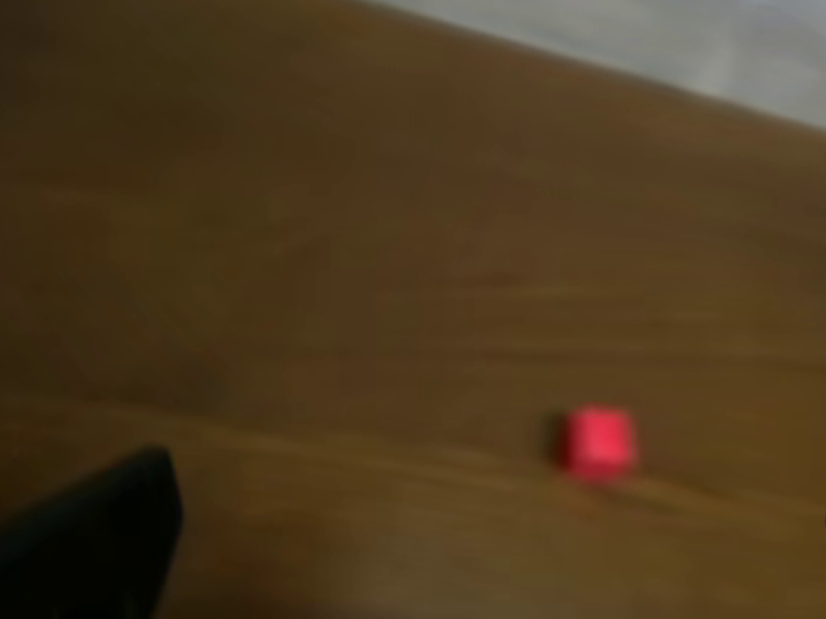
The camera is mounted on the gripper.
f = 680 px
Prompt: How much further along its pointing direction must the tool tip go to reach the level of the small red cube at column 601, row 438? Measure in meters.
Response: 0.182 meters

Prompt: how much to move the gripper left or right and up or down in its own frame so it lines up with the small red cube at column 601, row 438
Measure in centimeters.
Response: 3.9 centimeters right, 15.4 centimeters down

